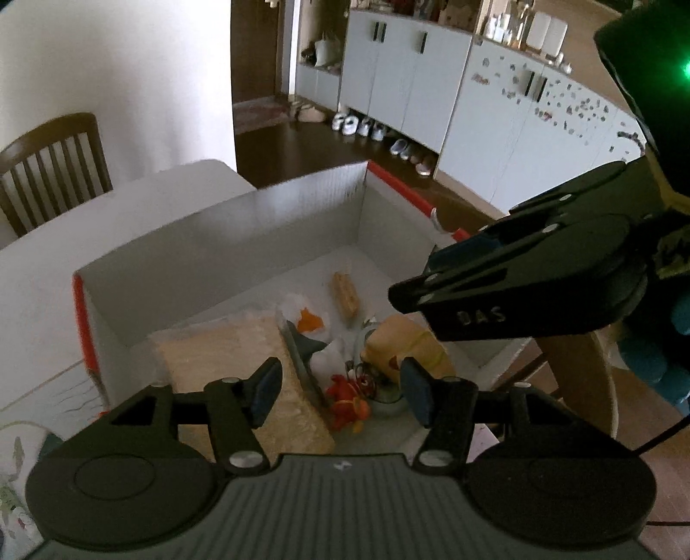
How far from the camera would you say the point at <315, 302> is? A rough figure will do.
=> 1 ft
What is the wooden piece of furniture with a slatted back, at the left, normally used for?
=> It is a chair, used for sitting on.
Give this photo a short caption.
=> Robot gripper over an open box of items
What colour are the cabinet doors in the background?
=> White
